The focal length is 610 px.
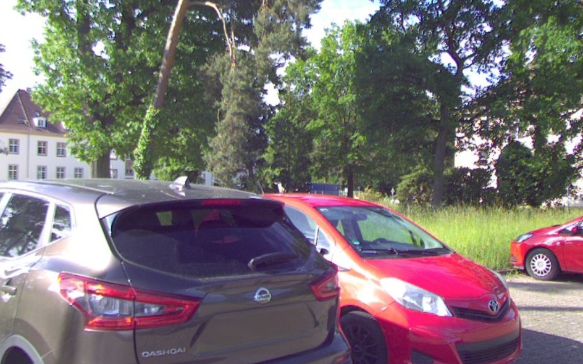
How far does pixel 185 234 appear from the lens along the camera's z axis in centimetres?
360

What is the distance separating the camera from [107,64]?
1118 inches

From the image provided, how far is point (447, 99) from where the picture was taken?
30.5 m

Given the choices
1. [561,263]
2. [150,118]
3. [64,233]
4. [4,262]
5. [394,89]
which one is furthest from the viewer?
[394,89]

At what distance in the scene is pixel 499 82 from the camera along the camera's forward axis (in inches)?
1313

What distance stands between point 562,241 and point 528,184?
49820mm

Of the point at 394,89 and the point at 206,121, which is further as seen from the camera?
the point at 394,89

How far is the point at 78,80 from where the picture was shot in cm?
2850

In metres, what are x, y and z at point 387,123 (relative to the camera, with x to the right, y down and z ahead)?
(5.47, -3.25, 35.41)

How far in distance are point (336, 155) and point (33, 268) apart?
182ft

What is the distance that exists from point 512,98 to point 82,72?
2231 centimetres

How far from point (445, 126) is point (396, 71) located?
4.61 m

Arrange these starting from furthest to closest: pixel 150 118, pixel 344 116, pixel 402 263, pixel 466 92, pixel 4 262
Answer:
pixel 344 116, pixel 466 92, pixel 150 118, pixel 402 263, pixel 4 262

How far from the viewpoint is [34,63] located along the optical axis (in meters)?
31.3

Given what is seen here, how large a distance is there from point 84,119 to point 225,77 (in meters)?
8.92

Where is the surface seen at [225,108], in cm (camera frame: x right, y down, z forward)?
(-275, -291, 2511)

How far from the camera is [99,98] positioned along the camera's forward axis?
33.6 m

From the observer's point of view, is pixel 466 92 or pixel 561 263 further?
pixel 466 92

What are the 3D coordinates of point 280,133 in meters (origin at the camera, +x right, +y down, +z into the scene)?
(-1.05, -4.31, 57.05)

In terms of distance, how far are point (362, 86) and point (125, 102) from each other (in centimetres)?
1246

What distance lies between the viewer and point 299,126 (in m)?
57.0

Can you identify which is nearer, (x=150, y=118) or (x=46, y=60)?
(x=150, y=118)

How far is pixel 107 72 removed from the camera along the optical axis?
28330mm
